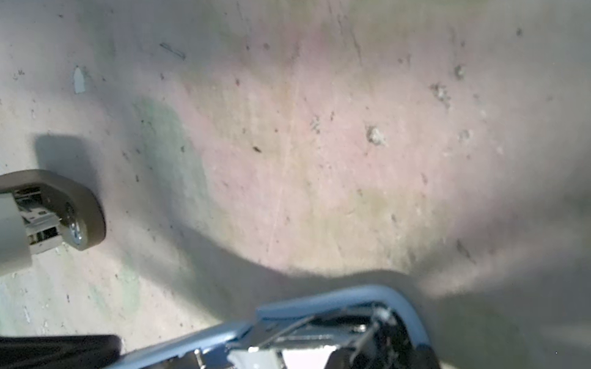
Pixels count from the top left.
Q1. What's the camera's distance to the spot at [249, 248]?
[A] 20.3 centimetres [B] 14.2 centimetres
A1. [B] 14.2 centimetres

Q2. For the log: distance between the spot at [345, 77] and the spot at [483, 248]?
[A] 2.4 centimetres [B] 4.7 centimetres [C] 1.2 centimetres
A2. [B] 4.7 centimetres

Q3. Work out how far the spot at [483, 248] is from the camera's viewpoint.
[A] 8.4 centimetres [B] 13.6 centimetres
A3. [A] 8.4 centimetres

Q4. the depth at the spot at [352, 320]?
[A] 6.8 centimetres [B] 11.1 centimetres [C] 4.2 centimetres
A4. [B] 11.1 centimetres

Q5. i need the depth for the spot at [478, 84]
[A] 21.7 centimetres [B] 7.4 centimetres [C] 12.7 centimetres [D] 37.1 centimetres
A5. [B] 7.4 centimetres

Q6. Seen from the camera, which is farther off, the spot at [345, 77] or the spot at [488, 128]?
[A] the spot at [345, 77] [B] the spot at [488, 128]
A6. [A] the spot at [345, 77]

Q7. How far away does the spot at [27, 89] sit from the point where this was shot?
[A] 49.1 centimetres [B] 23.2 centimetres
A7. [B] 23.2 centimetres

